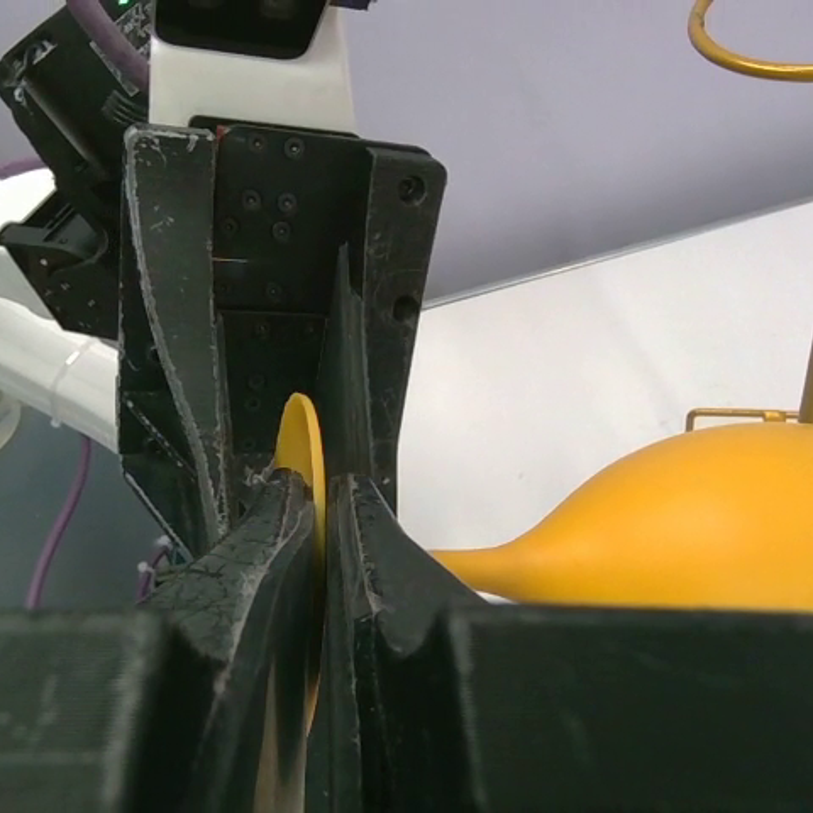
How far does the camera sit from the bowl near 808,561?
15.0 centimeters.
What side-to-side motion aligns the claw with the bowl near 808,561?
Right: 10.1 centimeters.
